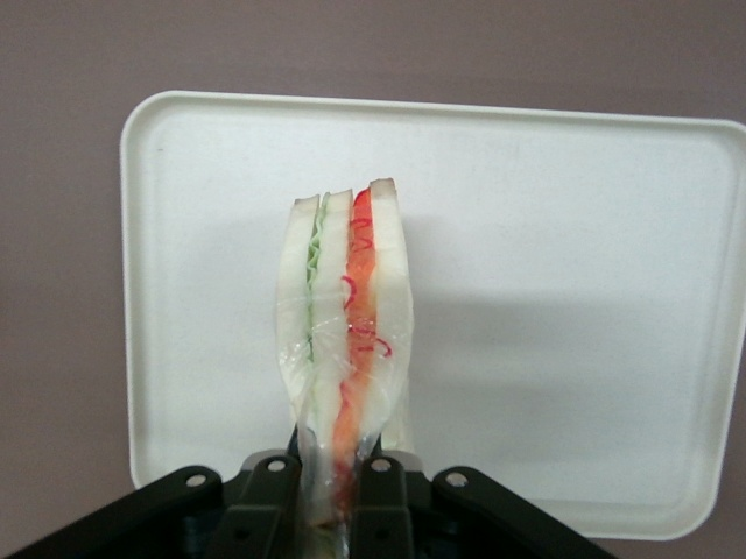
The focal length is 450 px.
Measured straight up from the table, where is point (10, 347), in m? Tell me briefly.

Relative to the table, the height of point (10, 347) is 0.000 metres.

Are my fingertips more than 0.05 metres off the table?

Yes

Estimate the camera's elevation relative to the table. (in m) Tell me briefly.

The lens's height over the table is 0.279 metres.

